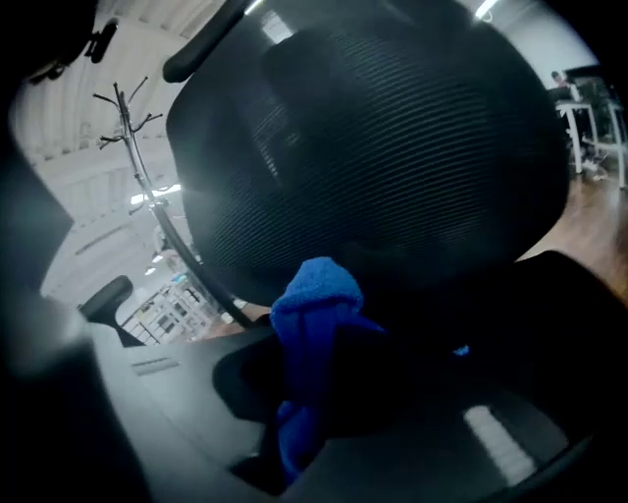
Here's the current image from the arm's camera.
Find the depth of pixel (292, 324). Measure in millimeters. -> approx. 81 mm
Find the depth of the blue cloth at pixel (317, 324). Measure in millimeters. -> approx. 82 mm
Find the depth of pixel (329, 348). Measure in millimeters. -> approx. 78 mm
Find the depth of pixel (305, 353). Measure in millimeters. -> approx. 77 mm
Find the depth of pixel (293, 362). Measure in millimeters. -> approx. 77 mm
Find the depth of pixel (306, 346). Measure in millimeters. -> approx. 78 mm
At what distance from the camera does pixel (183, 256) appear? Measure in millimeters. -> approx. 433 mm
